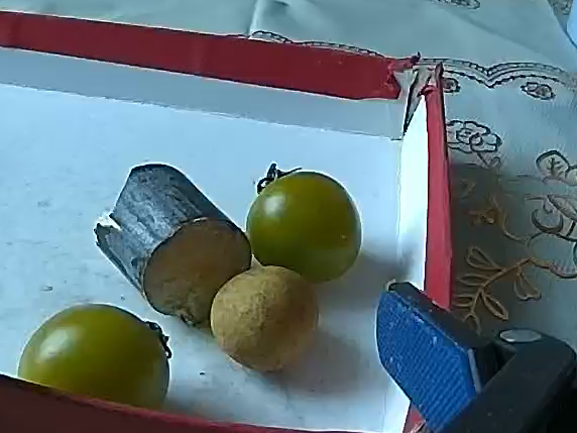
**From the viewpoint of someone facing the lens, which side is the small brown fruit at (x=266, y=309) on when compared to the green tomato at (x=93, y=350), right or left?
1: right 2: left**
2: left

**Suppose the small brown fruit at (x=266, y=309) slid a tiny bit right within the picture. Would its on-screen distance from the green tomato at (x=93, y=350) grow?
1: yes 2: no**
1: yes

